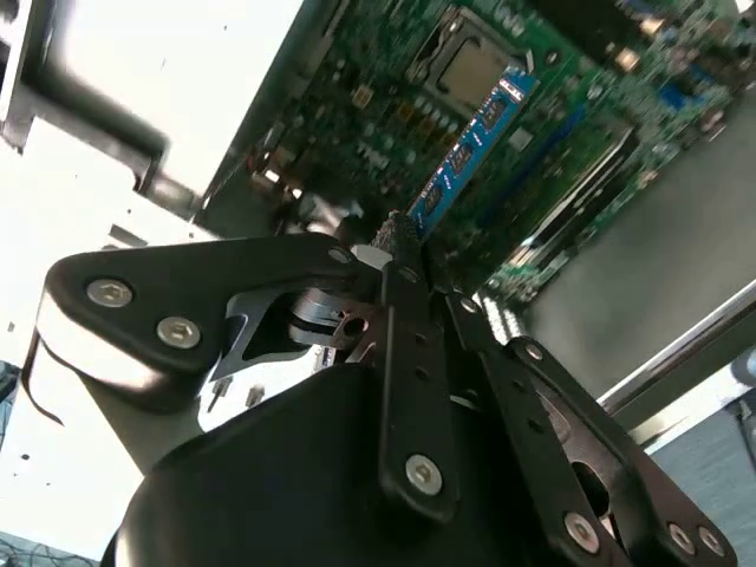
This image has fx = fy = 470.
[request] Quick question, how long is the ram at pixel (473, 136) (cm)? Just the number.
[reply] 5.7
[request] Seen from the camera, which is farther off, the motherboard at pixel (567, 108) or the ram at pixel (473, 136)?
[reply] motherboard
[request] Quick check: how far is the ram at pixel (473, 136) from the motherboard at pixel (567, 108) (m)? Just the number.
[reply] 0.213
